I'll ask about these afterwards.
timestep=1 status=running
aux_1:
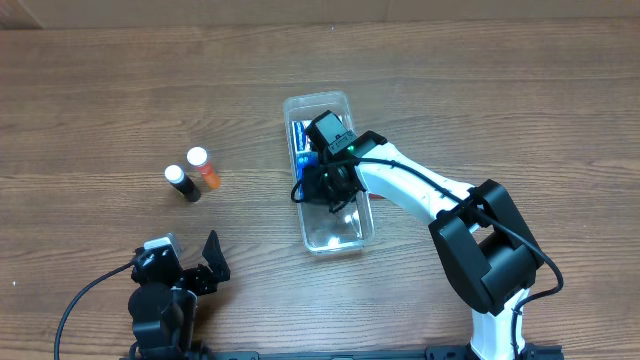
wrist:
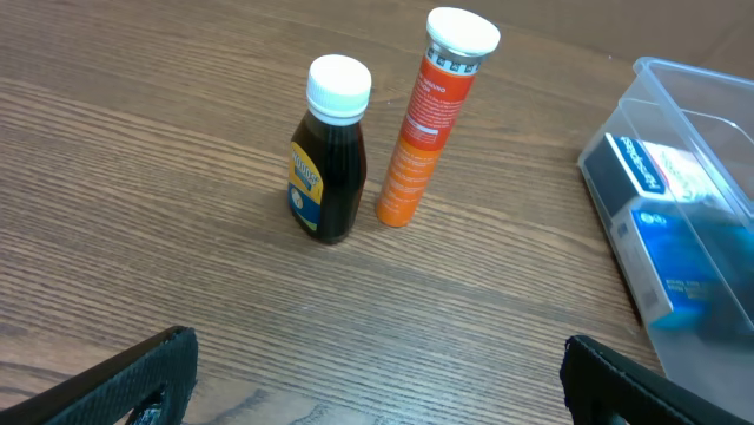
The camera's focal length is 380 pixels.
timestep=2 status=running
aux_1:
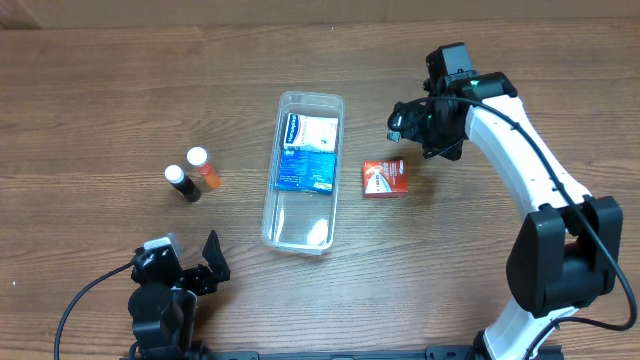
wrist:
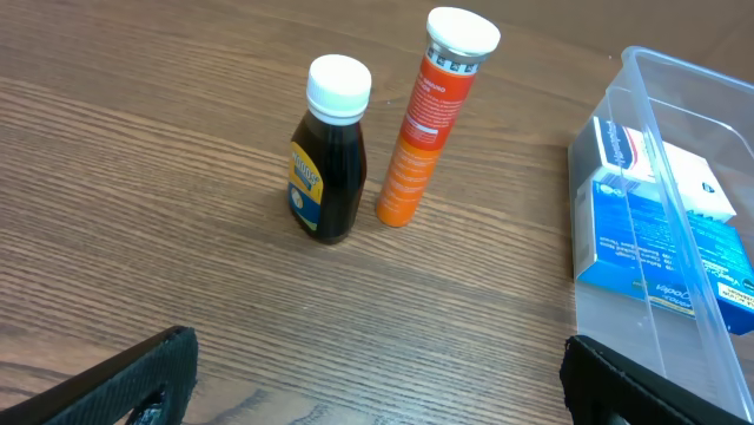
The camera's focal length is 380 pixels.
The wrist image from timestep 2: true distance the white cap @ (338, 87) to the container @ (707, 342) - 19.3 centimeters.
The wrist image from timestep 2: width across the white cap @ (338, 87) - 2.8 centimeters.
